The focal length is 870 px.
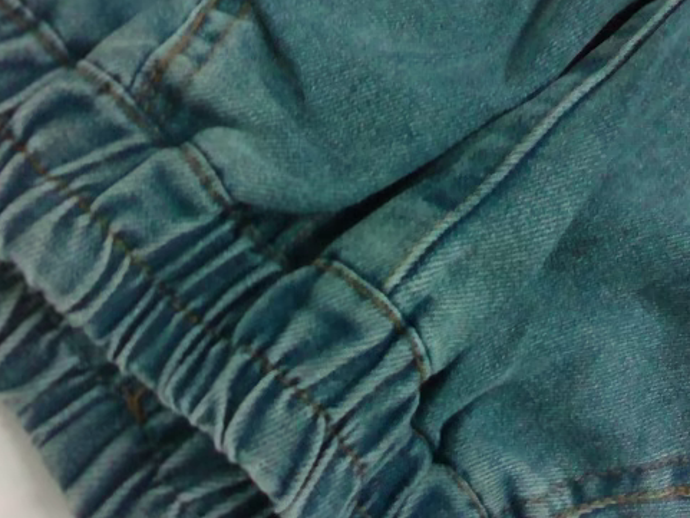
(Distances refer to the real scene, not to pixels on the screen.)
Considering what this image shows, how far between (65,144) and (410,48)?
0.090 metres

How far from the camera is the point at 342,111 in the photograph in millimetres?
204

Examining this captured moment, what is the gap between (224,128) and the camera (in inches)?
7.64

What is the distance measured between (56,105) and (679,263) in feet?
0.536

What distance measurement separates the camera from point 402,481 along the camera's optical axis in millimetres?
197

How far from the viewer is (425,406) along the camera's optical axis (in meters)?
0.207

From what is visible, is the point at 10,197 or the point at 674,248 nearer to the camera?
the point at 10,197

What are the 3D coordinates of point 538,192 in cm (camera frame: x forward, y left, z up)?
(21.3, -4.7, 1.6)

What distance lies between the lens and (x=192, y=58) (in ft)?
0.635

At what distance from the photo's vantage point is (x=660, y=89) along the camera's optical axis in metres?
0.236

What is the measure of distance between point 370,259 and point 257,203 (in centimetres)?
2.9

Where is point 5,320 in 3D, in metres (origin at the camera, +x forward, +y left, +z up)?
(0.177, 0.069, -0.012)

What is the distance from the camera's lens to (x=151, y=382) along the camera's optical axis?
0.590ft

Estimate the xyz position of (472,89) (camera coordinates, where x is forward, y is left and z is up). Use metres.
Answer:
(0.218, -0.032, 0.042)

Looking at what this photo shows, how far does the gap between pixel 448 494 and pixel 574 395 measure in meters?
0.043

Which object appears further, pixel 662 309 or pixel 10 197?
pixel 662 309

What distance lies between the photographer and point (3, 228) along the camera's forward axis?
0.554ft

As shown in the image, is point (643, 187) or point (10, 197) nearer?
point (10, 197)

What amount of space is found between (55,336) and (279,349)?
4.6 cm

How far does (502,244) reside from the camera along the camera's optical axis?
0.676 ft

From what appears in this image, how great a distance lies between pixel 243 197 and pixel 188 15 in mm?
49
